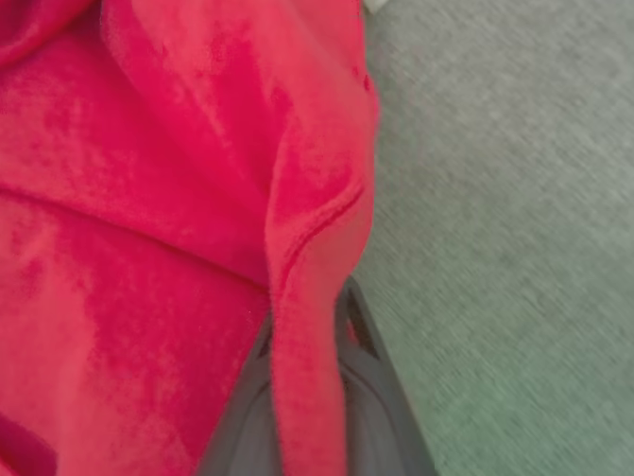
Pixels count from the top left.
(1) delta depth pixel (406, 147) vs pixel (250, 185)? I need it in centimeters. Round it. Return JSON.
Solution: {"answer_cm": 3}
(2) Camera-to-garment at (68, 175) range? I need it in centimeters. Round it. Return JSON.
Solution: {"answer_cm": 10}
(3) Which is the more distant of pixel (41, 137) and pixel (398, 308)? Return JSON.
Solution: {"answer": "pixel (398, 308)"}
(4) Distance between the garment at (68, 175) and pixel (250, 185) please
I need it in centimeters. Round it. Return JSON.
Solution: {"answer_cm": 4}
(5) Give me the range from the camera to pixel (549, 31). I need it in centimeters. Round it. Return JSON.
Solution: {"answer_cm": 12}
